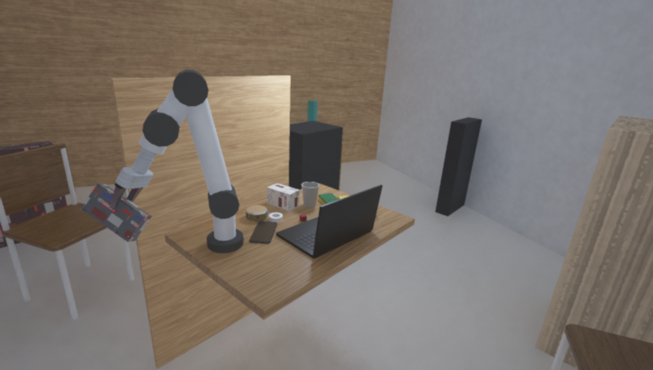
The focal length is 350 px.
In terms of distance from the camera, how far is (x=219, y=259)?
3.699ft

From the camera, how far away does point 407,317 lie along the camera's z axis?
2094 mm

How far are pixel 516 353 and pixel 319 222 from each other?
1513mm

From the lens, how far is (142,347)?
1.792m

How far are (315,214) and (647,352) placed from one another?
4.436 feet

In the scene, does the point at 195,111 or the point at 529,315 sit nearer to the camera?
the point at 195,111

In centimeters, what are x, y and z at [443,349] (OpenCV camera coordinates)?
(62.0, 87.3, 188.2)

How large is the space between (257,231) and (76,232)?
1.269 meters

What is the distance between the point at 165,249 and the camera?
1.538 meters

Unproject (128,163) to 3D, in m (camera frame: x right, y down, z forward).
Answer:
(-0.741, -0.079, 1.324)

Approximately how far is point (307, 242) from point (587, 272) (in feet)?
4.566

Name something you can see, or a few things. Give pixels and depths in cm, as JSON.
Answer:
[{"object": "laptop", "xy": [335, 223], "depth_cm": 115.9}, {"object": "phone", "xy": [263, 232], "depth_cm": 128.9}, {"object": "box", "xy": [282, 196], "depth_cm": 148.4}]

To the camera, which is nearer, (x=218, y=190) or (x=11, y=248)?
(x=218, y=190)

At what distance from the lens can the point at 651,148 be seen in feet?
4.675

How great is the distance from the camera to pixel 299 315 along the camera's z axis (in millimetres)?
2064

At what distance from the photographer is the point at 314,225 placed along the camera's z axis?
4.439ft

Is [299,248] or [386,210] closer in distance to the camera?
[299,248]

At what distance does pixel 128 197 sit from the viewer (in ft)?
3.535
